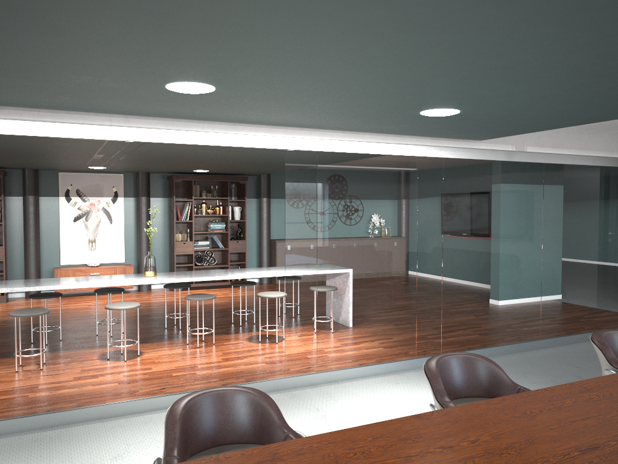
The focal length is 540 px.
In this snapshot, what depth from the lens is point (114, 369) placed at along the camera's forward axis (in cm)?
473

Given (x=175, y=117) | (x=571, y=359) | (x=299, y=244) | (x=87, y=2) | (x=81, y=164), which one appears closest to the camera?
(x=87, y=2)

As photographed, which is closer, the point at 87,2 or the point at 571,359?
the point at 87,2

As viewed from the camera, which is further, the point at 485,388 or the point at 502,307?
the point at 502,307

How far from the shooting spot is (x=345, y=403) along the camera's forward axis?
12.9 ft

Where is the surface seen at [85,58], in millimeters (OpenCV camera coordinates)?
(-913, -706, 2185)

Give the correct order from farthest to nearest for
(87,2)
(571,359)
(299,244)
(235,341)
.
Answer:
1. (235,341)
2. (571,359)
3. (299,244)
4. (87,2)

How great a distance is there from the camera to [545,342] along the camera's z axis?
545 centimetres

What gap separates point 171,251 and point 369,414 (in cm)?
639

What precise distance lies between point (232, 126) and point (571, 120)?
237cm

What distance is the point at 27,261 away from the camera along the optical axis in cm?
839

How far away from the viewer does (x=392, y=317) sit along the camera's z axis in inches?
183

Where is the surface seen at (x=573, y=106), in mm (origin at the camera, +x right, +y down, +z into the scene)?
(1571, -749, 3184)

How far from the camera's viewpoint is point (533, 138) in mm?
5154

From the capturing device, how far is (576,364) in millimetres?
4892

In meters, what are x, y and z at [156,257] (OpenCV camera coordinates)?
(-2.70, 0.45, 9.47)

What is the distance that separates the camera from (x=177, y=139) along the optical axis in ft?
12.3

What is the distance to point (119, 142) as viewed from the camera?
5.01 m

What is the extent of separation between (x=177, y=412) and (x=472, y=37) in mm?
1661

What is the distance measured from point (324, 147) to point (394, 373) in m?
2.03

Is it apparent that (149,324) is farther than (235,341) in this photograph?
Yes

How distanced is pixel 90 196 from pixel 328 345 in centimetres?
613

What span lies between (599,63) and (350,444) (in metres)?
1.84
